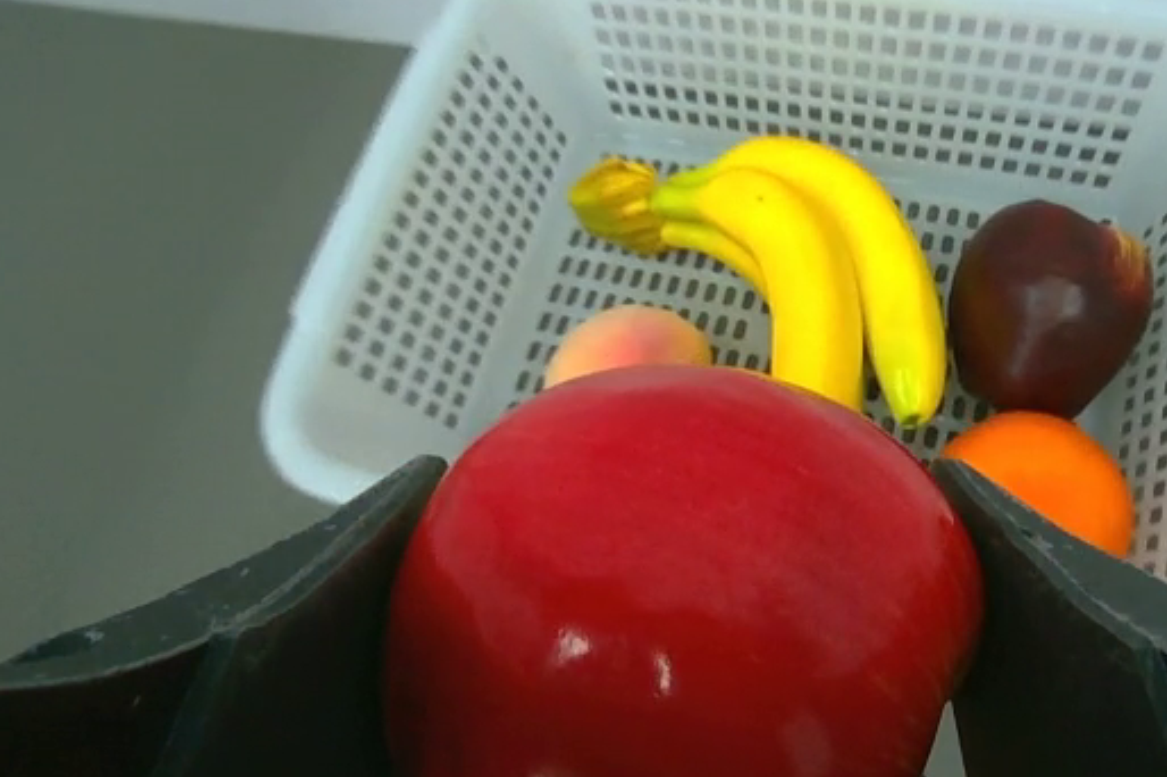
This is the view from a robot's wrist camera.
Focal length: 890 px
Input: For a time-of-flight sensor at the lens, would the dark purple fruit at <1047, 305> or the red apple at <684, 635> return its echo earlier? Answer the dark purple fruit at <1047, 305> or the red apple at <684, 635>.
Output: the red apple
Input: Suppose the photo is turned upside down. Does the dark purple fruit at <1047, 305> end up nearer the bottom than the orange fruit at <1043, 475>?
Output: yes
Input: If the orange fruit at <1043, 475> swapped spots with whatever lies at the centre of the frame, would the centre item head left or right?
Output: right
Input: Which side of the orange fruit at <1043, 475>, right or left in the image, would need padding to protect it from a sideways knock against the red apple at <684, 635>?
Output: left
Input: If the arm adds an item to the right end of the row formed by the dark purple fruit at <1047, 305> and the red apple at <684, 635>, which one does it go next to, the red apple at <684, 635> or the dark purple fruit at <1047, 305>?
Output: the dark purple fruit
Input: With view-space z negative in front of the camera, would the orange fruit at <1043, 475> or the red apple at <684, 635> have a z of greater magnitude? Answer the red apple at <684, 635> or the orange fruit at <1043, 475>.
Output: the orange fruit
